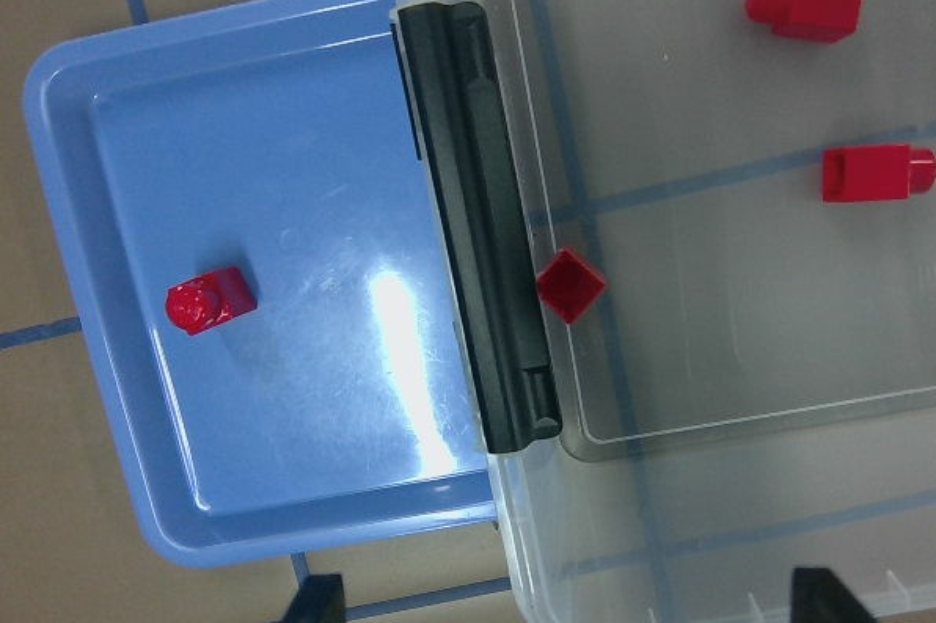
gripper line-up move for the tiny bright red plastic block @ (570, 283)	right: 0.021 metres / up: 0.052 metres
the hollow red cube-like block @ (811, 3) L/R of the gripper	right
tool tip to the hollow red cube-like block @ (811, 3) along axis	0.262 metres
forward distance from fingertips along the tool axis to the tiny bright red plastic block @ (570, 283)	0.251 metres
fingers-to-hollow red cube-like block @ (811, 3) vertical offset, tool frame	up: 0.204 metres
